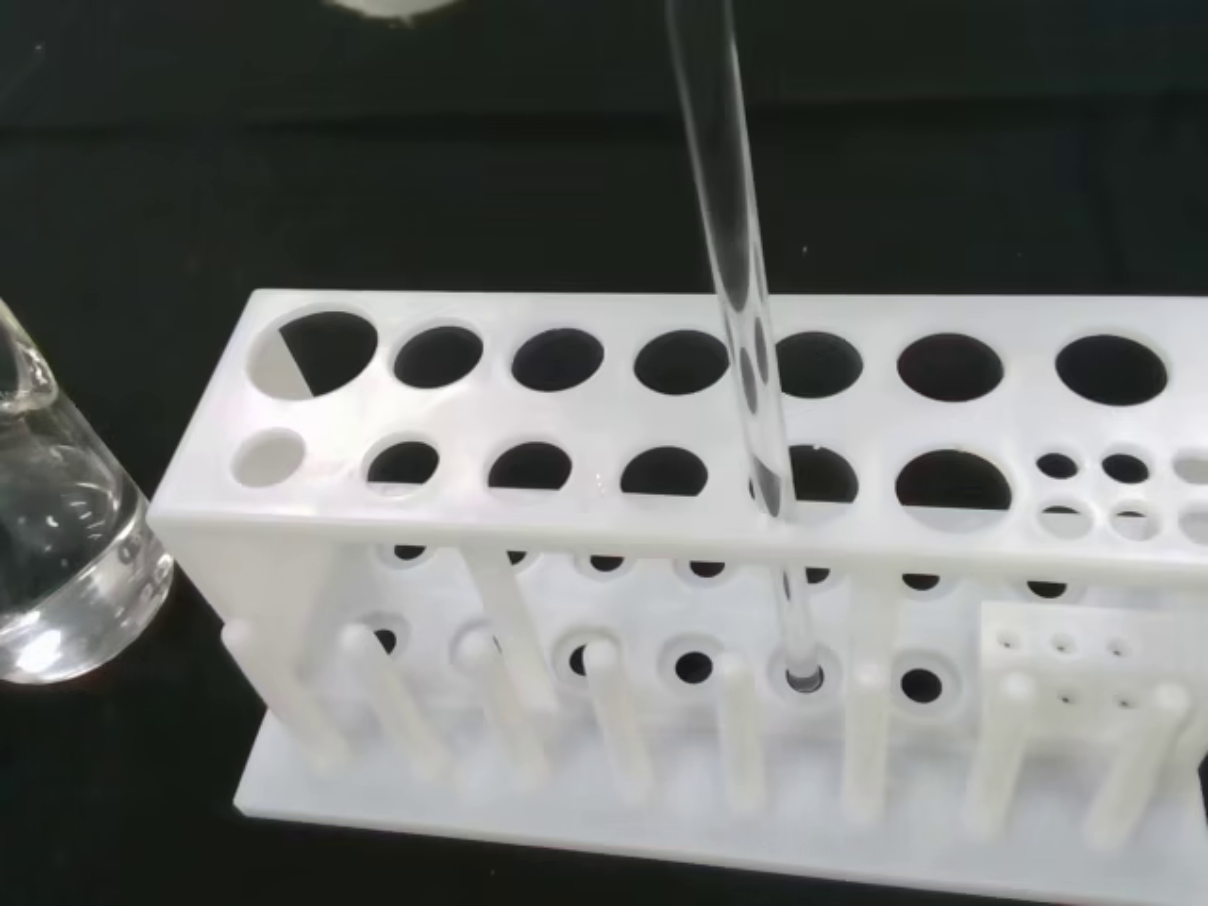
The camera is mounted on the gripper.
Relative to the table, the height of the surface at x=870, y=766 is 0.030 meters.
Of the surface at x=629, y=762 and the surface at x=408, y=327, the surface at x=629, y=762 is lower.
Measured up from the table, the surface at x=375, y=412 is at 0.089 meters.
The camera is 0.275 meters above the table.
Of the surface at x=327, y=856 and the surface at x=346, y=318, the surface at x=346, y=318 is higher.
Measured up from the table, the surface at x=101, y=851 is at 0.000 meters.
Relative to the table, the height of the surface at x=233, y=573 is 0.067 meters.
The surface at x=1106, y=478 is 0.088 meters above the table.
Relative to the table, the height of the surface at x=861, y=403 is 0.089 meters.
